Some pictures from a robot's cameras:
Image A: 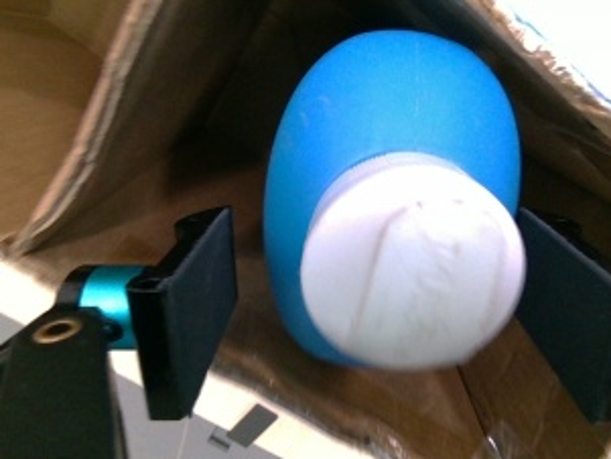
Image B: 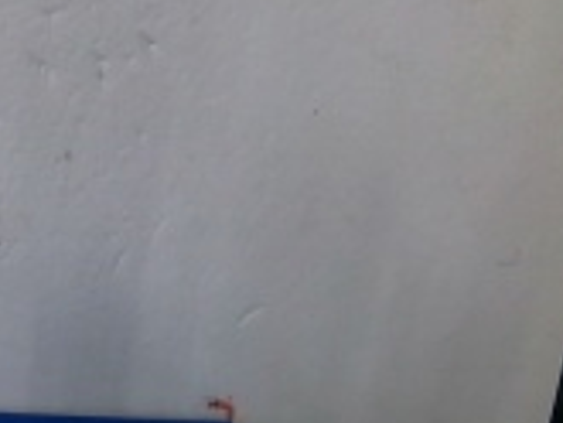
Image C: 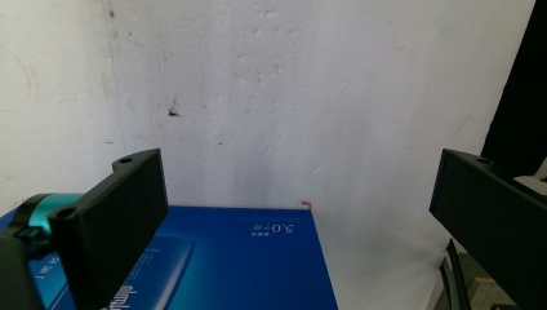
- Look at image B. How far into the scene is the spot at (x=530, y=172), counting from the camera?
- about 24.0cm
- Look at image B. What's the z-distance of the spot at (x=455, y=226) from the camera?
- about 23.9cm
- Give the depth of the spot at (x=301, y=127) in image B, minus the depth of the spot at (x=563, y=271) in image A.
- 13.5cm
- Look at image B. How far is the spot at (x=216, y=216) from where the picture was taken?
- about 22.0cm
